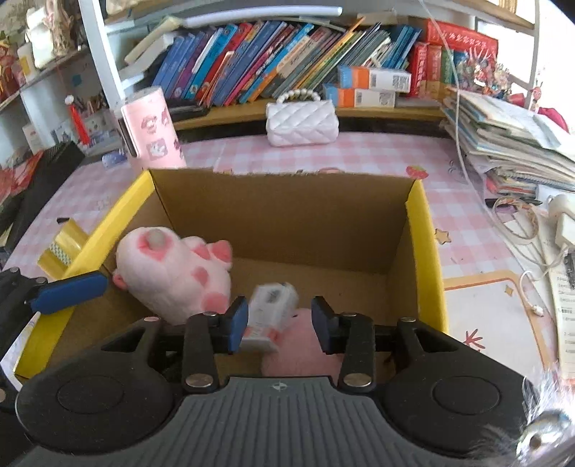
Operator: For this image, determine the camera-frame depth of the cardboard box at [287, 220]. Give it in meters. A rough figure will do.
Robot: 0.23 metres.
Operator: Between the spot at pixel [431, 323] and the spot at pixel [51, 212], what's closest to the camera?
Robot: The spot at pixel [431, 323].
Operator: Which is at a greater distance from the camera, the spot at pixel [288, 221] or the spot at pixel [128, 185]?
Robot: The spot at pixel [128, 185].
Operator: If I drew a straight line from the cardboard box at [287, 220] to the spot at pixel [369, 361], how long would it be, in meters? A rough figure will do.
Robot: 0.18 metres.
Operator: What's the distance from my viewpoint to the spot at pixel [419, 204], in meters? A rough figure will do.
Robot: 0.16 metres.
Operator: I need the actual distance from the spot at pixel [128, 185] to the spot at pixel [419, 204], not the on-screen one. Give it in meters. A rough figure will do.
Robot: 0.47 metres.
